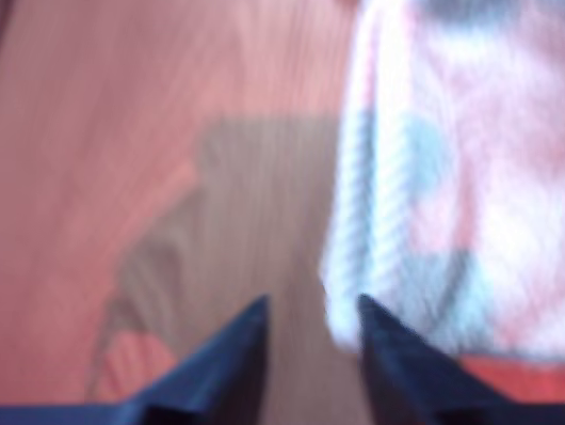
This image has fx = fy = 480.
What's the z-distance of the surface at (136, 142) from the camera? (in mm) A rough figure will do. Approximately 225 millimetres
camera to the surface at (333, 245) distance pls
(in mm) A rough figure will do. Approximately 187 millimetres
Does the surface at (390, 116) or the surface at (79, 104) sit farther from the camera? The surface at (79, 104)
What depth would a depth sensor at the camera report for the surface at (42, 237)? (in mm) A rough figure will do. Approximately 234 millimetres
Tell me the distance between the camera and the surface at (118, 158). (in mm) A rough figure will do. Approximately 226 millimetres
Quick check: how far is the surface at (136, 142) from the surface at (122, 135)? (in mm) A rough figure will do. Approximately 9 millimetres
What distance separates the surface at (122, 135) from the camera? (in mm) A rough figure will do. Approximately 228 millimetres
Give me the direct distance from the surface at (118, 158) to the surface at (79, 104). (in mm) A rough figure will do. Approximately 37 millimetres
